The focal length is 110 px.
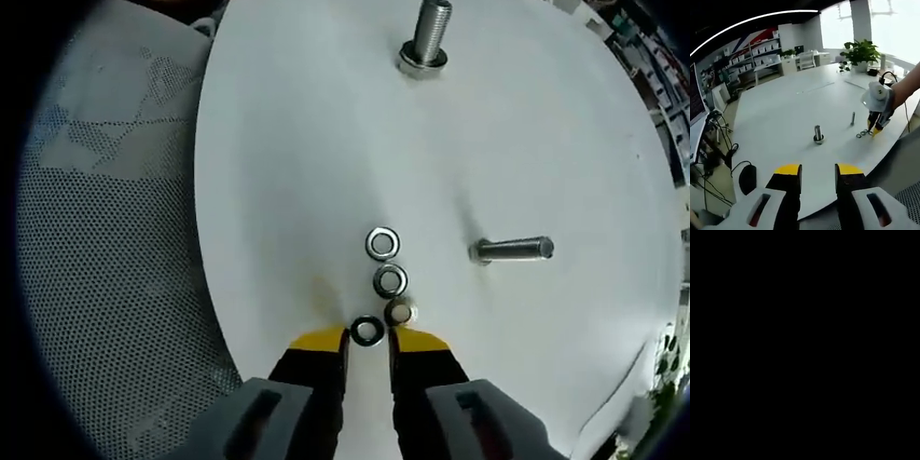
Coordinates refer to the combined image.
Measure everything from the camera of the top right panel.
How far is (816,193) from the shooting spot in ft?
0.724

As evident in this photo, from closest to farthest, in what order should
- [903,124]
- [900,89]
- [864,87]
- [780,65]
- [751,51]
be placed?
[900,89]
[903,124]
[864,87]
[780,65]
[751,51]

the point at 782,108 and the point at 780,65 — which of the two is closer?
the point at 782,108

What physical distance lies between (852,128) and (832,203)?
274mm

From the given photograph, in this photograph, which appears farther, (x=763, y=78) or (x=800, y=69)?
(x=763, y=78)

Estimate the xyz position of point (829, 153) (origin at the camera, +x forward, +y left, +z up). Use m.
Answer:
(0.314, -0.074, -0.121)

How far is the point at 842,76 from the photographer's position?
87.2 centimetres

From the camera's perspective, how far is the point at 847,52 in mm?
886

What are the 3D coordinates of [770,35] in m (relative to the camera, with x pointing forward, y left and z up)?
(4.401, 2.001, 4.306)

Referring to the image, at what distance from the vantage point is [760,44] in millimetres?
4417

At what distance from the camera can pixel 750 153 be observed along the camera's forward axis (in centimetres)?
36.2

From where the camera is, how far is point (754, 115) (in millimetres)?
573

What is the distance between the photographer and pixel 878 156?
10.08 inches

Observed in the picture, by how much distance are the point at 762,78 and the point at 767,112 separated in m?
4.815

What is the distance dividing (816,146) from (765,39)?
6.076 meters

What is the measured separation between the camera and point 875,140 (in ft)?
1.013

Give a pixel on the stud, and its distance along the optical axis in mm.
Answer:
(818,134), 332 mm

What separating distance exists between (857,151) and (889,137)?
0.495 feet
